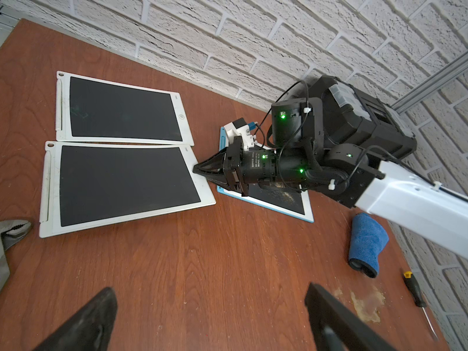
Should the end effector go left or right so it's aligned with the blue-edged tablet?
Right

Please estimate how far the blue-edged tablet lies ahead of the gripper tips along its pointing axis.
36.5 cm

